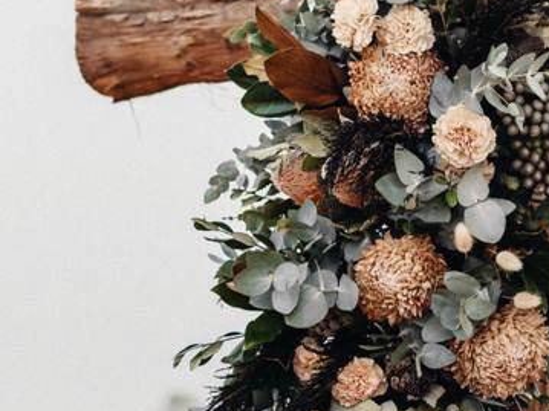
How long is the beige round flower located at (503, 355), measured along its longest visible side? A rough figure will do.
Approximately 9 cm

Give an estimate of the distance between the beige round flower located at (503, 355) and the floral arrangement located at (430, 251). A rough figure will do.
Approximately 11 cm

